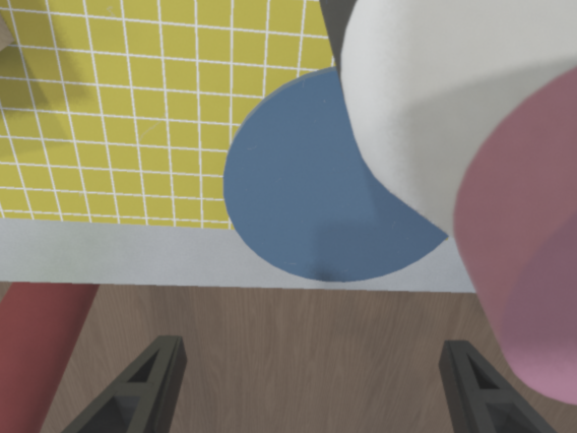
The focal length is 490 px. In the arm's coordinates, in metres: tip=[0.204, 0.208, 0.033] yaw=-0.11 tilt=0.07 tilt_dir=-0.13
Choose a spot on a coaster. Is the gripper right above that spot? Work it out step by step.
Coaster: at (317, 190)
Going straight down, the gripper lands at: (301, 192)
Offset right in the image ≈ 0.006 m
Offset up in the image ≈ 0.000 m
Image right, in the arm's axes = (cos(yaw), sin(yaw)) = (cos(-0.11), sin(-0.11)) = (0.994, -0.110)
Image up, in the arm's axes = (-sin(yaw), cos(yaw)) = (0.110, 0.994)
Move = offset right × image right + offset up × image up = 0.006 × (0.994, -0.110) + 0.000 × (0.110, 0.994) = (0.006, -0.001) m
Target = tip + move = (0.204, 0.208) + (0.006, -0.001) = (0.210, 0.207) m
Distance to move = √(0.006² + (-0.001)²) = 0.006 m
Lined up (within 0.02 m)? 0.006 < 0.02, so yes
